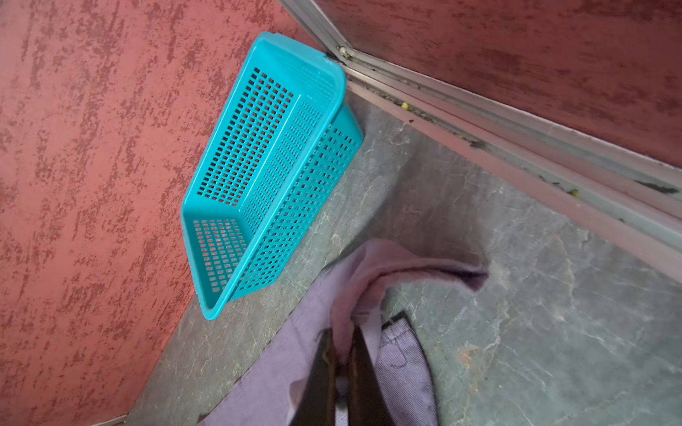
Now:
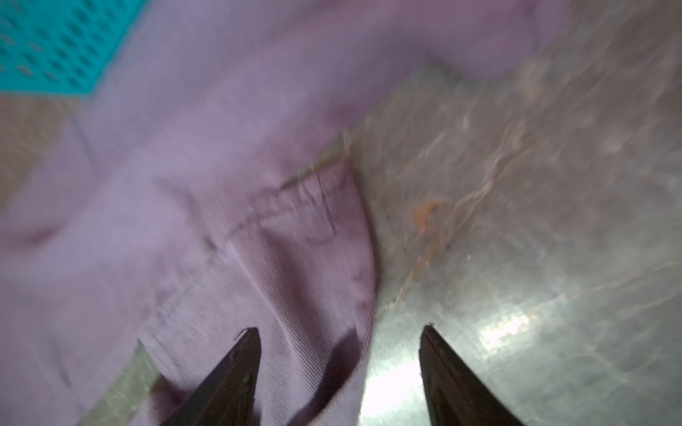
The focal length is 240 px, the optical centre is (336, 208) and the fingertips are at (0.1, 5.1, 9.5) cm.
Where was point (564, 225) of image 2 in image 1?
[550, 365]
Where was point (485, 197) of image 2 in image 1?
[498, 346]
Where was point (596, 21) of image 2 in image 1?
[526, 250]
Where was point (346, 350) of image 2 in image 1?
out of view
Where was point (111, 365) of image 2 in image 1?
out of view
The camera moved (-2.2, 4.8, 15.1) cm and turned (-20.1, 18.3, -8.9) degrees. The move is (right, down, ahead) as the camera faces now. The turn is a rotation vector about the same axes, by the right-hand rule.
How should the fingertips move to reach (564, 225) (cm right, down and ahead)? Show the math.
Same point in image 1: (550, 365)
Lens distortion: small
Without the rotation = (550, 365) rotated by (20.1, -18.3, 8.9) degrees = (409, 265)
Shift in x = 409 - 564 = -155 px
Pixels from centre = 409 - 336 = 73 px
Depth = (focal length × move right - pixels from centre × move ahead) / shift = (240 × (-2.2) - 73 × 15.1) / (-155) = (-528 - 1102.3) / (-155) = -1630.3 / (-155) = 10.5 cm
Right of the camera = (x - centre x) × depth / focal length = (564 - 336) × 10.5 / 240 = 10.0 cm
Down from the camera = (y - centre y) × depth / focal length = (225 - 208) × 10.5 / 240 = 0.7 cm
From the fingertips = (right, down, depth) - fingertips = (10.0, 0.7, 10.5) - (0.1, 5.1, 9.5) = (9.9, -4.4, 1.0) cm
Between the fingers? no
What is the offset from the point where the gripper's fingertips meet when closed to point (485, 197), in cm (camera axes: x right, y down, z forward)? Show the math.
Same point in image 1: (498, 346)
Lens distortion: small
Without the rotation = (498, 346) rotated by (20.1, -18.3, 8.9) degrees = (380, 252)
Shift in x = 380 - 485 = -105 px
Pixels from centre = 380 - 336 = 44 px
Depth = (focal length × move right - pixels from centre × move ahead) / shift = (240 × (-2.2) - 44 × 15.1) / (-105) = (-528 - 664.4) / (-105) = -1192.4 / (-105) = 11.4 cm
Right of the camera = (x - centre x) × depth / focal length = (485 - 336) × 11.4 / 240 = 7.1 cm
Down from the camera = (y - centre y) × depth / focal length = (197 - 208) × 11.4 / 240 = -0.5 cm
From the fingertips = (right, down, depth) - fingertips = (7.1, -0.5, 11.4) - (0.1, 5.1, 9.5) = (7.0, -5.6, 1.9) cm
Between the fingers? no
